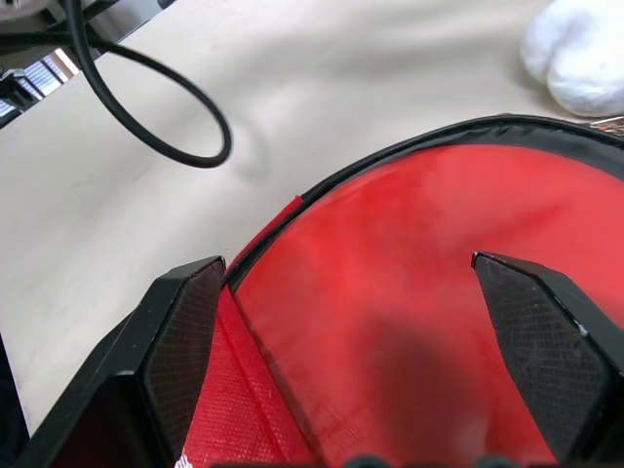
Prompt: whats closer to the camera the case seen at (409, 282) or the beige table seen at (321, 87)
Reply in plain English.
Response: It's the case.

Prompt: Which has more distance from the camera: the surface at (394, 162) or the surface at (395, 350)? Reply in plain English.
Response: Looks like the surface at (394, 162).

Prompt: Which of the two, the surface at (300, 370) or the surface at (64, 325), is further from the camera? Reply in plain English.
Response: The surface at (64, 325) lies farther out.

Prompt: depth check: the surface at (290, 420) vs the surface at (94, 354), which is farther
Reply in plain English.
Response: The surface at (290, 420) is further.

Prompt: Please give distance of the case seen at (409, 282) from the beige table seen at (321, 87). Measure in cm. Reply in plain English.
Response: It's about 18.9 cm.

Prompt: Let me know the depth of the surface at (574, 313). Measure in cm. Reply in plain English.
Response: It's 6.8 cm away.

